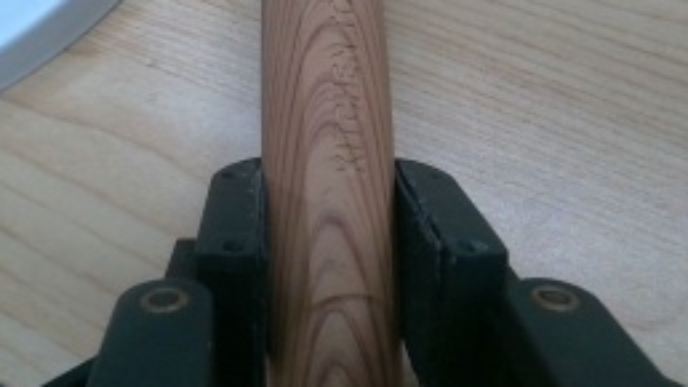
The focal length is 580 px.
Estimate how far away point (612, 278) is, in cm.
11.0
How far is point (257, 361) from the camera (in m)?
0.08
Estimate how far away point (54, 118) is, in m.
0.13
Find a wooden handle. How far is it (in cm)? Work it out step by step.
Location: (326, 97)
Endpoints: (264, 135), (390, 131)
Size in pixels = sqrt((390 - 264)**2 + (135 - 131)**2) = 126 px
Physical size ~ 2.0 cm
Distance = focal length * physical size / size in pixels = 580 * 2.0 / 126 = 9.2 cm
